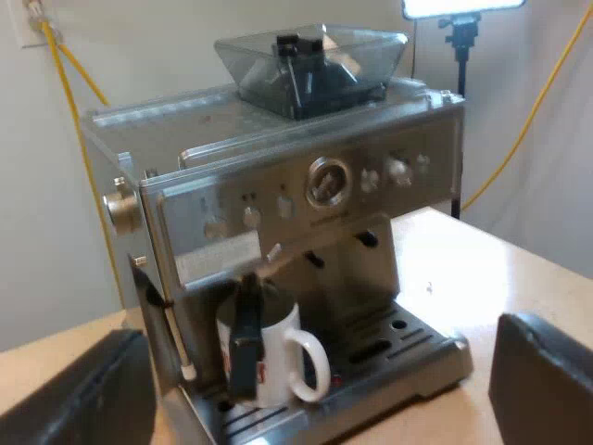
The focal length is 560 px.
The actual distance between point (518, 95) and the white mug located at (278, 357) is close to 1.25m.
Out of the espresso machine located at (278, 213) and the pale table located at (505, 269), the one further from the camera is the pale table.
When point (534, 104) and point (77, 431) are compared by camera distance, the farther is point (534, 104).
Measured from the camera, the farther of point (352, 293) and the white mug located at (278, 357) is point (352, 293).
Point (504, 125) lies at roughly 1.57m from the camera.
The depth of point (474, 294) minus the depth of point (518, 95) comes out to -0.71m.
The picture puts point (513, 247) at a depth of 0.91m.
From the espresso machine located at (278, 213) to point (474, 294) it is 0.45m.
